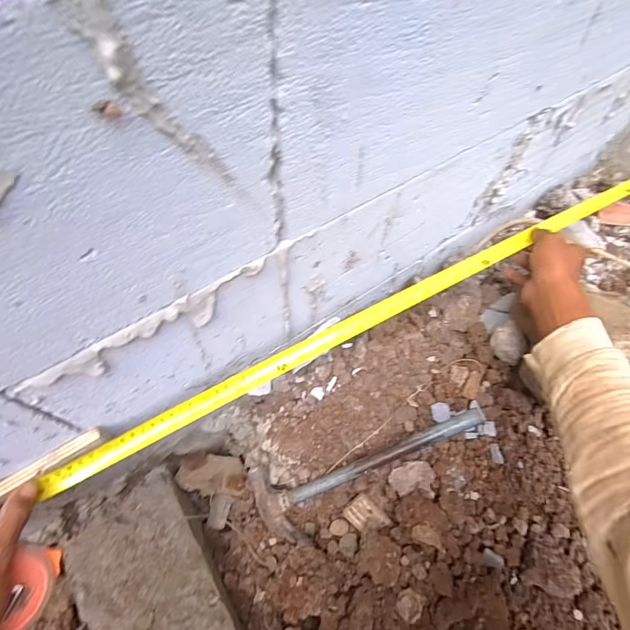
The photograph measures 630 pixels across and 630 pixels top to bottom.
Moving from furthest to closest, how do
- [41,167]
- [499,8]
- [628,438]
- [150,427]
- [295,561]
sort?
1. [295,561]
2. [150,427]
3. [628,438]
4. [499,8]
5. [41,167]

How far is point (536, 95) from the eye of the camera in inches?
15.94

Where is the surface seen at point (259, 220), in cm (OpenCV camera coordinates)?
(-4.2, -7.2, 28.3)

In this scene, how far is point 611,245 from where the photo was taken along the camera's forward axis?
727mm

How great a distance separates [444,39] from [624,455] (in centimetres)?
34.3

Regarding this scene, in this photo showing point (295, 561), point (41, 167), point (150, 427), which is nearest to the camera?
point (41, 167)

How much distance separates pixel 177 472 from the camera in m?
0.581

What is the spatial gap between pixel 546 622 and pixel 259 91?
2.208ft

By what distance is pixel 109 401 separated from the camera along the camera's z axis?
13.67 inches

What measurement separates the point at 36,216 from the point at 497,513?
1.906ft

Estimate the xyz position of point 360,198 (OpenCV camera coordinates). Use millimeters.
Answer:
(42, -109, 350)

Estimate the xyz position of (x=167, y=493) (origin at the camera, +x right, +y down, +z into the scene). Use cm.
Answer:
(-20.7, 25.0, 52.4)

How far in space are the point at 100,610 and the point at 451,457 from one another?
0.488 metres

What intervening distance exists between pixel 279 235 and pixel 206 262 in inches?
2.70

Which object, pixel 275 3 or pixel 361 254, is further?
pixel 361 254

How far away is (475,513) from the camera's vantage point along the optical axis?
49.3cm

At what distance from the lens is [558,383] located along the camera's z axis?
37.0 cm

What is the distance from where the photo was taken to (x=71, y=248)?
20.4 centimetres

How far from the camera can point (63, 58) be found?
142 mm

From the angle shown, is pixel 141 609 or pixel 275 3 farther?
pixel 141 609

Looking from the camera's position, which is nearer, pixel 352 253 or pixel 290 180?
pixel 290 180

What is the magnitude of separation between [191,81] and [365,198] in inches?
8.22

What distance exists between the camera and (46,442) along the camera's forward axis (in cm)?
33.4
